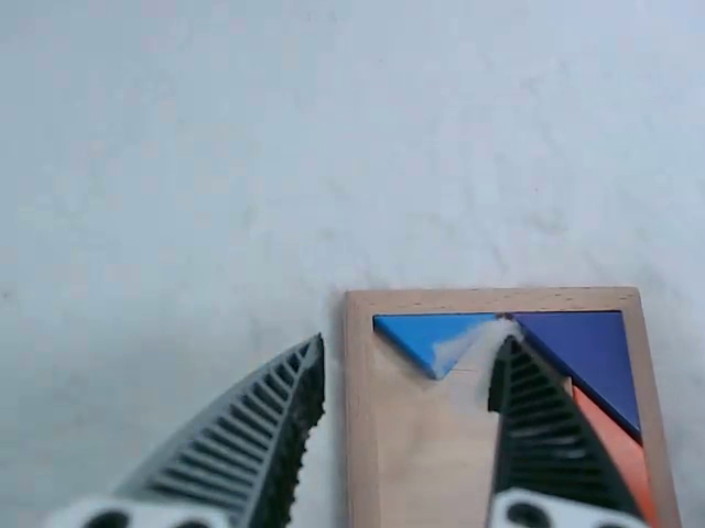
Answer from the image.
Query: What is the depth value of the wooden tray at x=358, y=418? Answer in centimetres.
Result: Somewhere near 17.8cm.
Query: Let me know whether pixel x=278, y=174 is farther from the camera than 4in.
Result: yes
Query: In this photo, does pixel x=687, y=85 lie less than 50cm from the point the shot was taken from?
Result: yes
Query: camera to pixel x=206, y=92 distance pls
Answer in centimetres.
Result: I'd say 21.4cm.
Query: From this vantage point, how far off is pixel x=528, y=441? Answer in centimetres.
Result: Roughly 9.3cm.
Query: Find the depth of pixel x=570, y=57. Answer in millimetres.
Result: Looks like 237mm.
